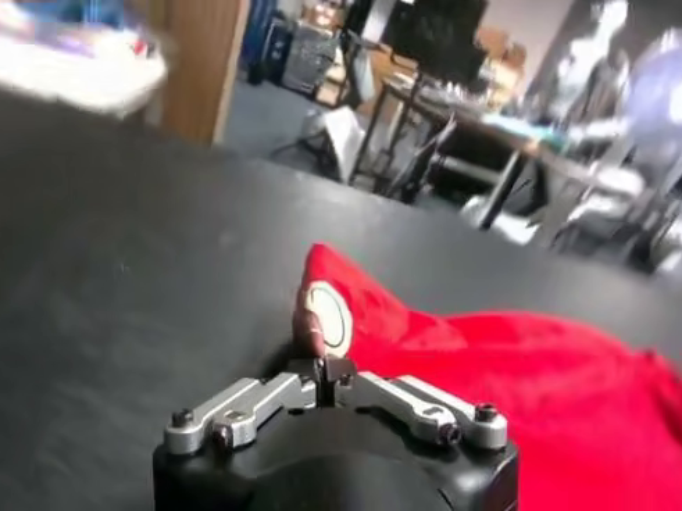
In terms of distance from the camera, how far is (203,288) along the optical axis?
283 mm

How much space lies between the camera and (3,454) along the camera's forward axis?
0.152m

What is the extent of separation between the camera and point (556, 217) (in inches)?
69.04

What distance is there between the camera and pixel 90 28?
69.1 centimetres

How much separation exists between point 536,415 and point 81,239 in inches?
11.34

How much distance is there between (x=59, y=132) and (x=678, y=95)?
5.563 feet

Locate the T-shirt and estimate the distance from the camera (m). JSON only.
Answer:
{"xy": [509, 375], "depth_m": 0.263}

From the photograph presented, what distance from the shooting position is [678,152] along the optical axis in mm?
1497

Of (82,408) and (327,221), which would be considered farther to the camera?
(327,221)

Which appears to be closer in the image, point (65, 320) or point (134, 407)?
point (134, 407)

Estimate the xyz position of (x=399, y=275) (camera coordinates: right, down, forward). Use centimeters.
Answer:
(5.0, 1.8, 40.7)

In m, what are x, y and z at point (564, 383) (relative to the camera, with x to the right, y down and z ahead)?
(0.128, 0.074, 0.273)

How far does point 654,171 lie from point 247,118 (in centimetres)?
299.2

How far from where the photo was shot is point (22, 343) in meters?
0.195

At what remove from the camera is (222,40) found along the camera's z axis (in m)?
0.875

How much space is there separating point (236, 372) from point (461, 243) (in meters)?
0.366

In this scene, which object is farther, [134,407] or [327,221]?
[327,221]

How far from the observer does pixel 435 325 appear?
29.1 centimetres
